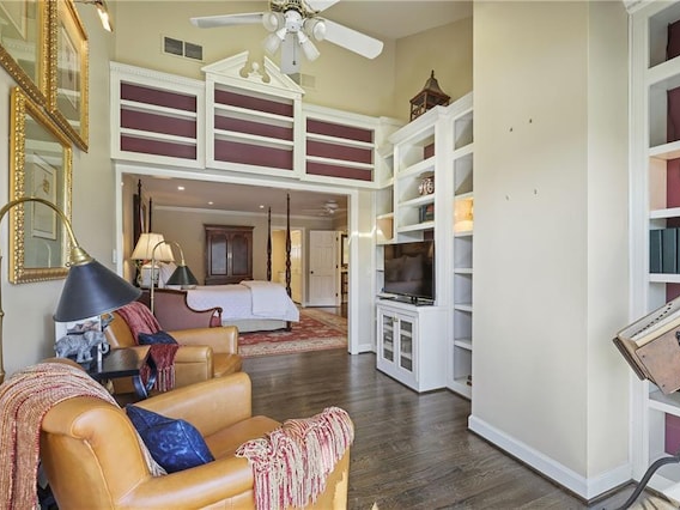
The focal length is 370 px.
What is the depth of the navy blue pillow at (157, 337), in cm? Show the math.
Edge pixels: (138, 341), (175, 339)
Physical span ≈ 27.4 cm
Apparent span = sqrt((175 - 138)^2 + (341 - 339)^2) = 37 px
Distance from the camera = focal length * physical span / apparent span = 370 * 27.4 / 37 = 274.0 cm
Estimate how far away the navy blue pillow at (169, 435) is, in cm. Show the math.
Edge pixels: (133, 405), (172, 473)
Physical span ≈ 25.0 cm
Apparent span = sqrt((172 - 133)^2 + (473 - 405)^2) = 78 px
Distance from the camera = focal length * physical span / apparent span = 370 * 25.0 / 78 = 118.6 cm
